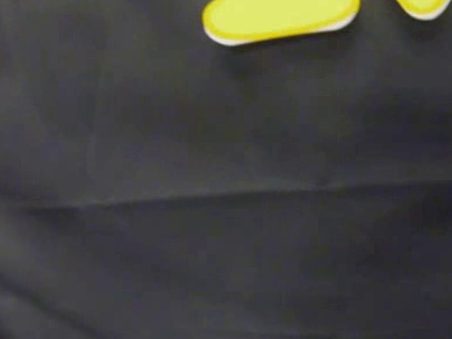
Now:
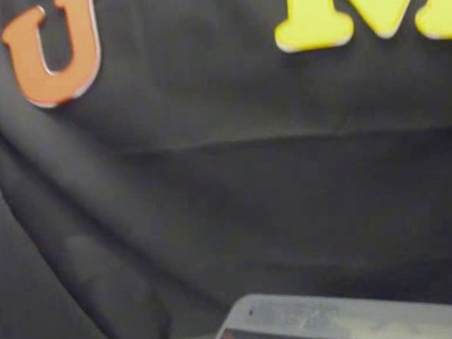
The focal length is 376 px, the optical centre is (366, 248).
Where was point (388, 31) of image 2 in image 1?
[430, 8]
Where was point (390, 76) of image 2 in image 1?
[426, 90]
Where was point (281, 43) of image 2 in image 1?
[216, 31]
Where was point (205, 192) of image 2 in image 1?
[132, 261]
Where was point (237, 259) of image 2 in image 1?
[191, 334]
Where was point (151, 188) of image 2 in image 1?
[65, 252]
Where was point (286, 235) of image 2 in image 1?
[251, 312]
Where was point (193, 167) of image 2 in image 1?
[109, 230]
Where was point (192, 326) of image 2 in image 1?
out of view
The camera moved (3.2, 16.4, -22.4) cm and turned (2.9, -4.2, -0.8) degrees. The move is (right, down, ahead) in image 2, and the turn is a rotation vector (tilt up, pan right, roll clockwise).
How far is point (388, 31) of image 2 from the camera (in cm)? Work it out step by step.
Match in image 1: (430, 8)
Lens distortion: too large to triangulate
Depth by eye ≈ 45.5 cm
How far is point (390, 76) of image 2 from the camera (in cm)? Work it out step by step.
Match in image 1: (426, 90)
Lens distortion: too large to triangulate
Depth by eye ≈ 51.3 cm
